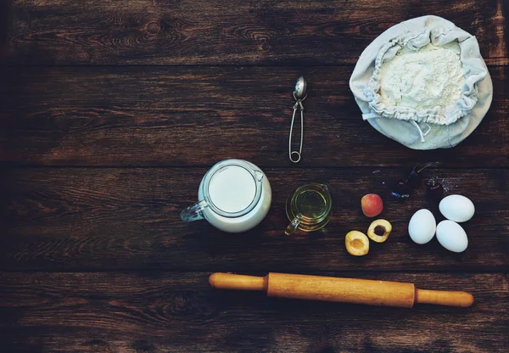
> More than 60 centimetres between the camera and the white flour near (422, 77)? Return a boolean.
True
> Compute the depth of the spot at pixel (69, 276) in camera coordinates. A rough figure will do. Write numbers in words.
One hundred twenty-two centimetres.
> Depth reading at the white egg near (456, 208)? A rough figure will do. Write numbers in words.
One hundred nineteen centimetres.
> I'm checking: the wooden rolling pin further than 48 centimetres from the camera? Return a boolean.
True
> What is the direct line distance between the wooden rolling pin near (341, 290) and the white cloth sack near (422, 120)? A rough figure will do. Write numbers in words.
Thirty centimetres.
